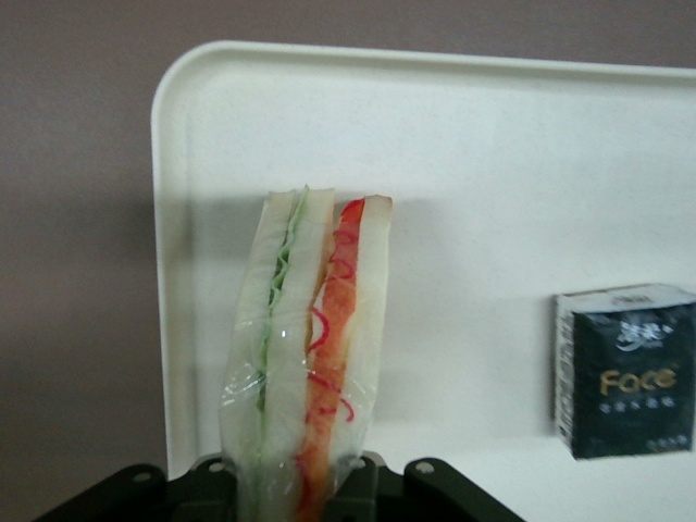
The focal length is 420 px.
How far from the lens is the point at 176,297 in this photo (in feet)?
0.660

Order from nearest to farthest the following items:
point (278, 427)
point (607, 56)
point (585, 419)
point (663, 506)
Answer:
point (278, 427) → point (607, 56) → point (585, 419) → point (663, 506)

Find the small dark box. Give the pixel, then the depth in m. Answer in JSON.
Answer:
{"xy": [622, 371], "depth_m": 0.197}

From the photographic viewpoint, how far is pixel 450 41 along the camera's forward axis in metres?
0.180

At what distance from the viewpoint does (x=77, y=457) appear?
8.90 inches

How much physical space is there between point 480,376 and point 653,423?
0.082 meters

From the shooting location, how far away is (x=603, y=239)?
0.199 m

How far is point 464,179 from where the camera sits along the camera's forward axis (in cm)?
19.3

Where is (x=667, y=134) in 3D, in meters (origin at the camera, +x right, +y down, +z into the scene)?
(0.142, -0.059, 0.189)

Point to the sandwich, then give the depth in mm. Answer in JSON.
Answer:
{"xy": [310, 360], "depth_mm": 121}

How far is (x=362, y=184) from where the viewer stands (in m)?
0.193

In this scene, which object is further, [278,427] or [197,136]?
[197,136]

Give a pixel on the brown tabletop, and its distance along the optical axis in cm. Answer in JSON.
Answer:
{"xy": [76, 273], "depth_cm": 20.4}

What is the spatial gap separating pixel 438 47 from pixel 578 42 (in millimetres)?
60

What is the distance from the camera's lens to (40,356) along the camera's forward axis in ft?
0.702

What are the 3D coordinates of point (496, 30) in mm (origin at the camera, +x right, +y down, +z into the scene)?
(62, -101, 179)

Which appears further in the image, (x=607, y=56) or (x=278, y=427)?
(x=607, y=56)

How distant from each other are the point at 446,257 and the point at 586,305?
6.9 cm

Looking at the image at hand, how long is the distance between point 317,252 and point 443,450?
144 millimetres

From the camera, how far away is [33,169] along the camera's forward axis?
0.194m
